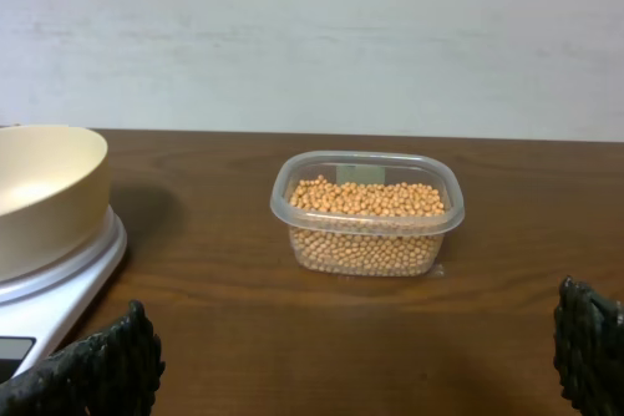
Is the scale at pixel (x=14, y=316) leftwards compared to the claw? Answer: yes
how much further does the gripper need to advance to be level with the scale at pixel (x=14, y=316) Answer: approx. 5.7 inches
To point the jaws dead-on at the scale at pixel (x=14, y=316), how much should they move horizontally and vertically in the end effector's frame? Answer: left: 9.1 inches, down: 5.0 inches
